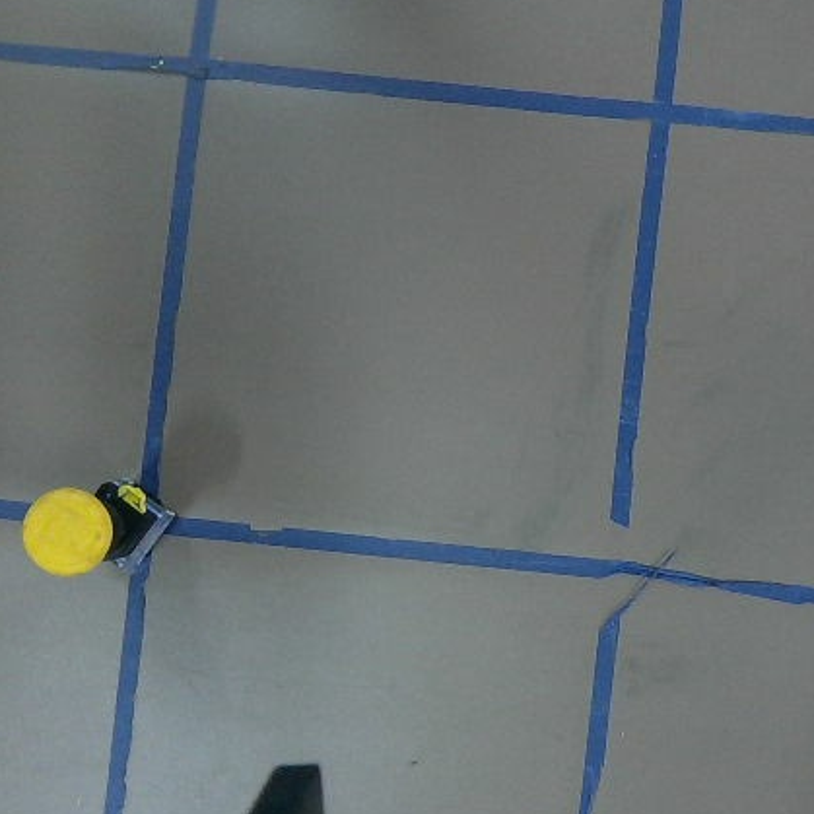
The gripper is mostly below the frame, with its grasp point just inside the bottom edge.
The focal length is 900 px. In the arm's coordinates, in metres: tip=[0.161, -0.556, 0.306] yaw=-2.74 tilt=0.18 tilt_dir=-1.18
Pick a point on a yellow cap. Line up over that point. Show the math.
Yellow cap: pixel (68, 529)
Where the gripper would land: (551, 608)
Error right in the image ≈ -0.215 m
Error up in the image ≈ 0.044 m
Image right, in the arm's axes = (cos(yaw), sin(yaw)) = (cos(-2.74), sin(-2.74)) = (-0.920, -0.391)
Image up, in the arm's axes = (-sin(yaw), cos(yaw)) = (0.391, -0.920)
Move = error right × image right + error up × image up = -0.215 × (-0.920, -0.391) + 0.044 × (0.391, -0.920) = (0.215, 0.044) m
Goal = tip + move = (0.161, -0.556) + (0.215, 0.044) = (0.376, -0.512) m
Distance to move = √(0.215² + 0.044²) = 0.219 m
Already lined up (within 0.02 m)? 0.219 ≥ 0.02, so no
